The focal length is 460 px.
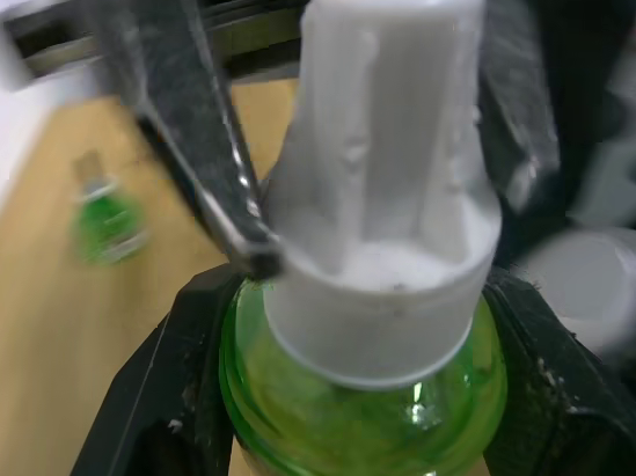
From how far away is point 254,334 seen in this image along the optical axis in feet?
0.203

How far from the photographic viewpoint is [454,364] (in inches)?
2.47

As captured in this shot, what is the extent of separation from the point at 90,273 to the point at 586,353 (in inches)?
12.21

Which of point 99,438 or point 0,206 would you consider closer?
point 99,438

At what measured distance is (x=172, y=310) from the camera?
68 mm

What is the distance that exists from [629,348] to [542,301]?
0.237 meters

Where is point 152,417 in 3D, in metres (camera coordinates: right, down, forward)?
(-0.020, 0.022, 0.055)

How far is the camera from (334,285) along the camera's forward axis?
5.2 centimetres

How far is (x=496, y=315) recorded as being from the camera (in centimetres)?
7.0

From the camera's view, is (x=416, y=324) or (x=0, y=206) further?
(x=0, y=206)

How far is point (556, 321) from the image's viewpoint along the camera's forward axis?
0.069 metres

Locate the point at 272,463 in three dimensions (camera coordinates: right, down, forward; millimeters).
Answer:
(-6, 30, 61)

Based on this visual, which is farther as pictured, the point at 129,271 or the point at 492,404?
the point at 129,271

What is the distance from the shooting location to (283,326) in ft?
0.191

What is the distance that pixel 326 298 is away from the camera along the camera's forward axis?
53 millimetres

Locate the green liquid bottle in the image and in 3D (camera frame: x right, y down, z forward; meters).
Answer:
[364, 398], at (0.006, 0.021, 0.059)

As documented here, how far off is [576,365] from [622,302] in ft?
0.786
